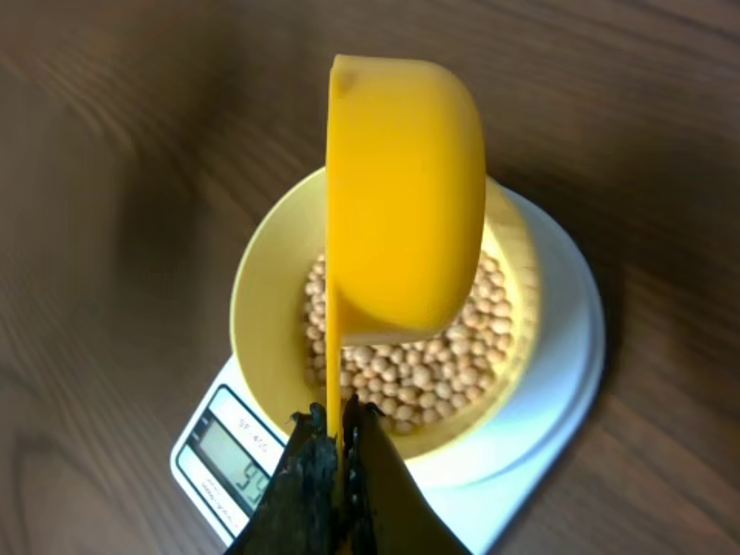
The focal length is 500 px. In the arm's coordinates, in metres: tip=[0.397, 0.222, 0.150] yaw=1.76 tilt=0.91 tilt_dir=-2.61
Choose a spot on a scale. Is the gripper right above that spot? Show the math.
Scale: at (477, 478)
Going straight down, the gripper lands at: (445, 476)
Gap right in the picture: about 0.012 m
Gap up in the picture: about -0.001 m
Picture right, in the arm's axes = (cos(yaw), sin(yaw)) = (cos(1.76), sin(1.76)) = (-0.188, 0.982)
Picture up, in the arm's axes = (-sin(yaw), cos(yaw)) = (-0.982, -0.188)
Move = gap right * picture right + gap up * picture up = 0.012 * (-0.188, 0.982) + (-0.001) * (-0.982, -0.188) = (-0.001, 0.012) m
Goal = tip + move = (0.397, 0.222) + (-0.001, 0.012) = (0.396, 0.234) m
Distance to move = sqrt((-0.001)^2 + 0.012^2) = 0.012 m
Lined up (within 0.02 m)? 0.012 < 0.02, so yes
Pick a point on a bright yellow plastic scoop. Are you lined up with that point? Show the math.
Bright yellow plastic scoop: at (406, 162)
Going straight down, the gripper lands at: (445, 476)
Gap right in the picture: about 0.023 m (measured in the arm's xy plane; from this camera angle, the point appears left of the landing spot)
Gap up in the picture: about 0.051 m
Picture right, in the arm's axes = (cos(yaw), sin(yaw)) = (cos(1.76), sin(1.76)) = (-0.188, 0.982)
Picture up, in the arm's axes = (-sin(yaw), cos(yaw)) = (-0.982, -0.188)
Move = gap right * picture right + gap up * picture up = 0.023 * (-0.188, 0.982) + 0.051 * (-0.982, -0.188) = (-0.054, 0.013) m
Goal = tip + move = (0.397, 0.222) + (-0.054, 0.013) = (0.343, 0.235) m
Distance to move = sqrt((-0.054)^2 + 0.013^2) = 0.056 m
Lined up (within 0.02 m)? 0.056 >= 0.02, so no
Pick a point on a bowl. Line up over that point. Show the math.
Bowl: at (285, 245)
Going straight down, the gripper lands at: (445, 476)
Gap right in the picture: about -0.054 m
Gap up in the picture: about 0.093 m
Picture right, in the arm's axes = (cos(yaw), sin(yaw)) = (cos(1.76), sin(1.76)) = (-0.188, 0.982)
Picture up, in the arm's axes = (-sin(yaw), cos(yaw)) = (-0.982, -0.188)
Move = gap right * picture right + gap up * picture up = -0.054 * (-0.188, 0.982) + 0.093 * (-0.982, -0.188) = (-0.081, -0.071) m
Goal = tip + move = (0.397, 0.222) + (-0.081, -0.071) = (0.316, 0.151) m
Distance to move = sqrt((-0.081)^2 + (-0.071)^2) = 0.108 m
Lined up already (within 0.02 m)? 0.108 >= 0.02, so no
